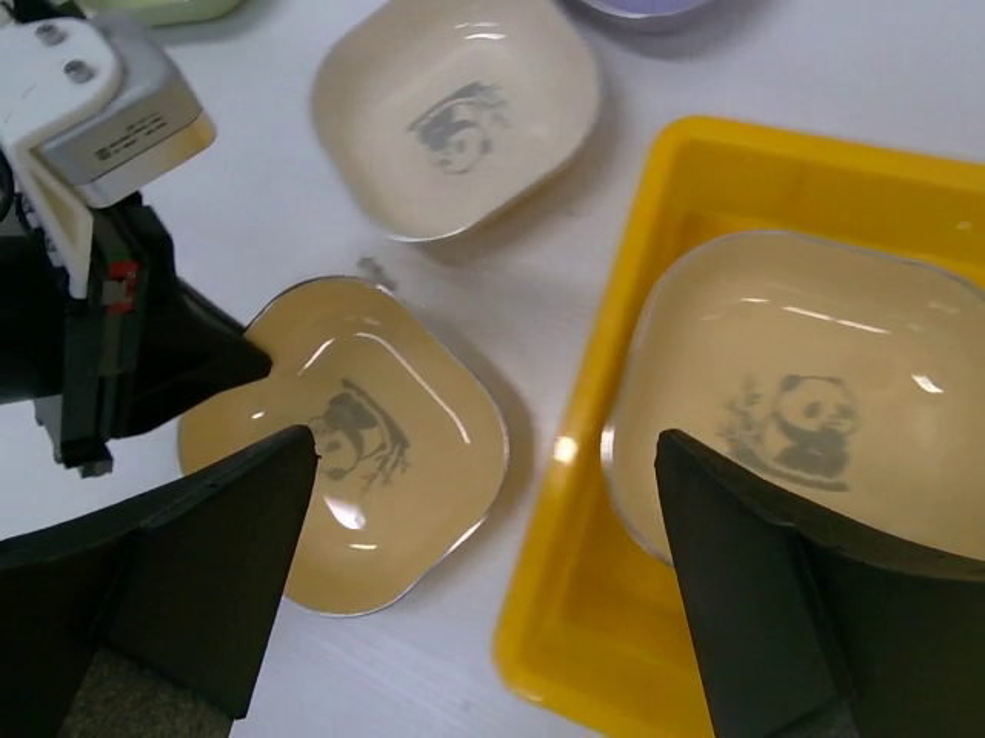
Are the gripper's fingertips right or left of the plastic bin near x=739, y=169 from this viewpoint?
Left.
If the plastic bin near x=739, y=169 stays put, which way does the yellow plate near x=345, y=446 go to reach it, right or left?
Right.
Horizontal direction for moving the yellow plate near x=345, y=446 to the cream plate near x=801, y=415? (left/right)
Right.
